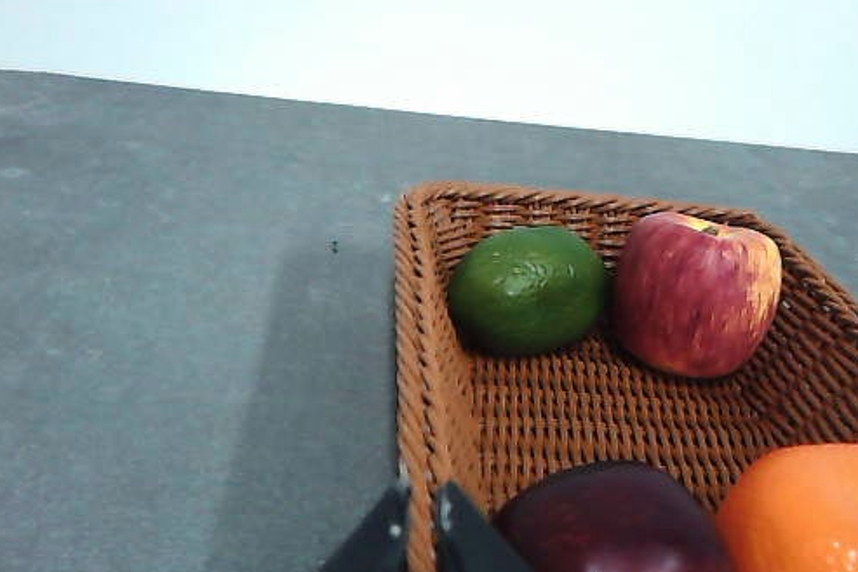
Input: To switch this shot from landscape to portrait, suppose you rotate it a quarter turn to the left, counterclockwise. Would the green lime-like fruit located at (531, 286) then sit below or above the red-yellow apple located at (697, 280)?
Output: below
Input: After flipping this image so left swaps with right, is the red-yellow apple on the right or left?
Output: left
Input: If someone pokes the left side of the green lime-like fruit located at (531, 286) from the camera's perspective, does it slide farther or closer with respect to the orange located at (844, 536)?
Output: closer
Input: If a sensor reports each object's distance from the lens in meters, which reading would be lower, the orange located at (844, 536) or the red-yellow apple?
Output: the orange
